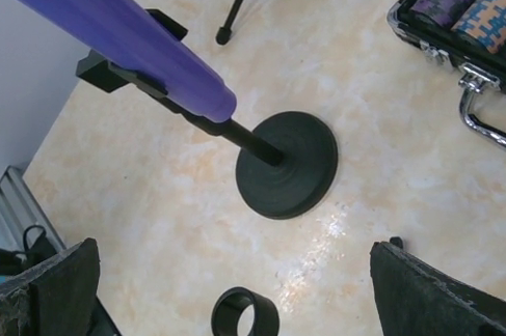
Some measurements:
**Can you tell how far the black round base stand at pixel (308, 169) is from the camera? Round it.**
17 inches

